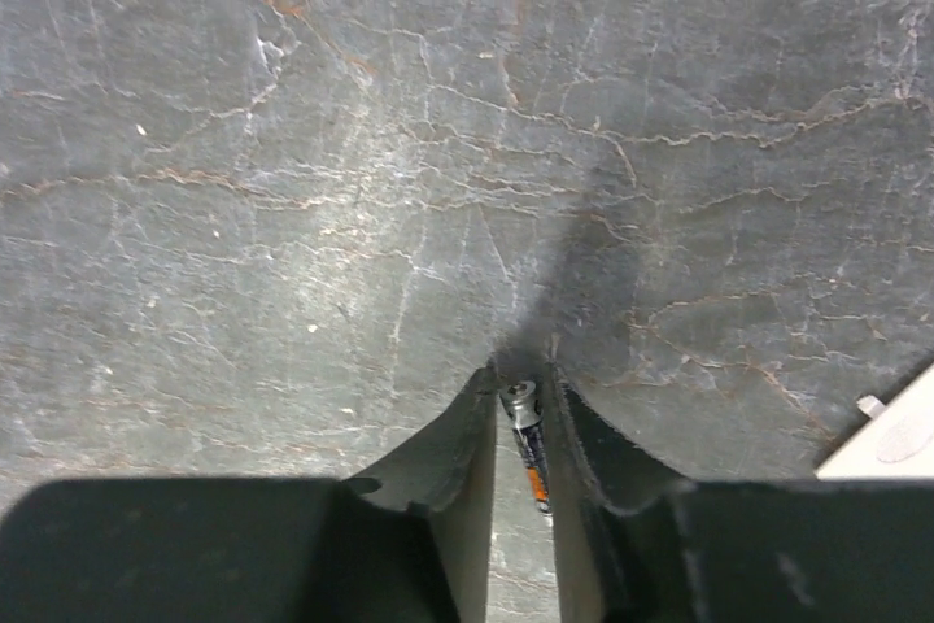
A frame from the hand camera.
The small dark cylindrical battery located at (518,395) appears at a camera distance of fifteen centimetres.
